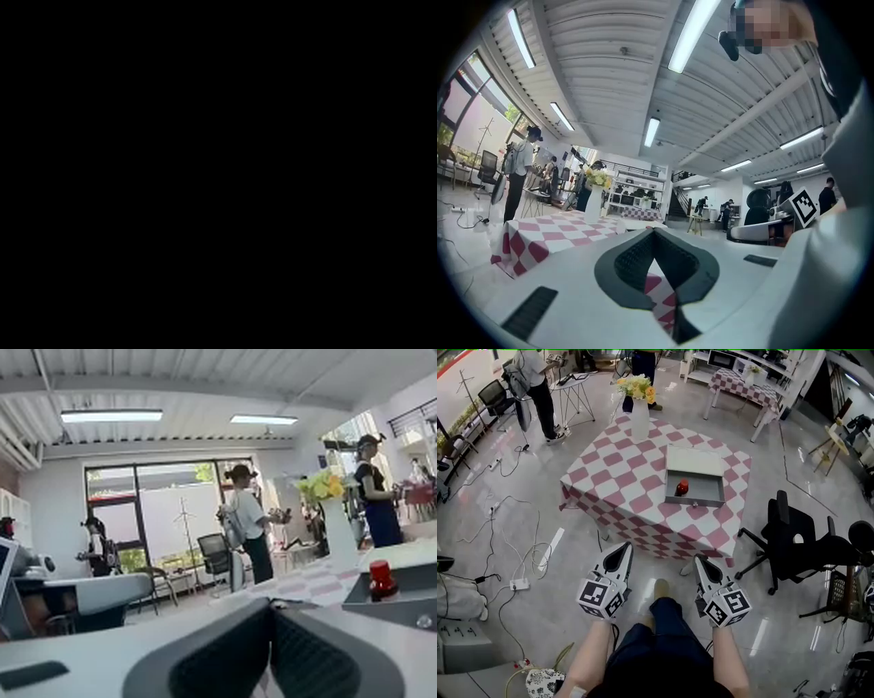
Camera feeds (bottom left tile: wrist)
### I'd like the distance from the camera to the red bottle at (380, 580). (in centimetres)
29.6 cm

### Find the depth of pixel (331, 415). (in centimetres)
398.8 cm

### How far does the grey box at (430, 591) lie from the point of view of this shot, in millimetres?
310 mm

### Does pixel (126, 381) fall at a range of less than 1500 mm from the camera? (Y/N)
N

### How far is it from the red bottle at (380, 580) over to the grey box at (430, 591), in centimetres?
13.7 cm

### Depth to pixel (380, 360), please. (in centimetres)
230.5 cm

